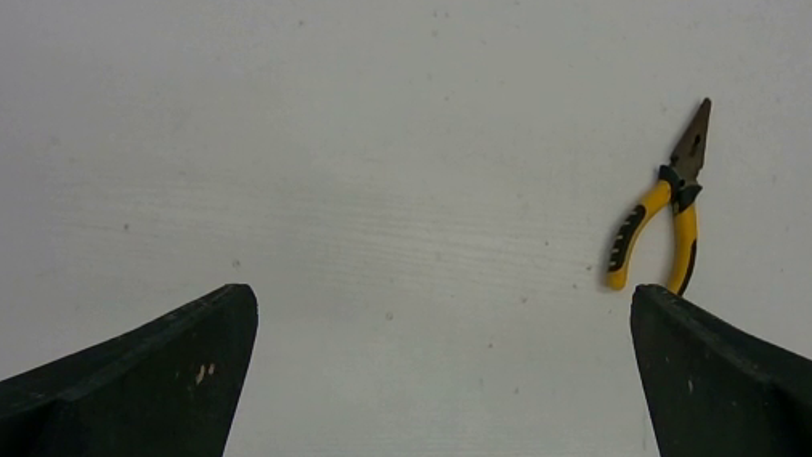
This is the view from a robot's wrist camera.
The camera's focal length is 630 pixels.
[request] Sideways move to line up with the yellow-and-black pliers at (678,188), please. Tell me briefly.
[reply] Best guess: 5.9 inches to the right.
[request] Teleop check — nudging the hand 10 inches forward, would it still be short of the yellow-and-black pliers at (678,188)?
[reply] no
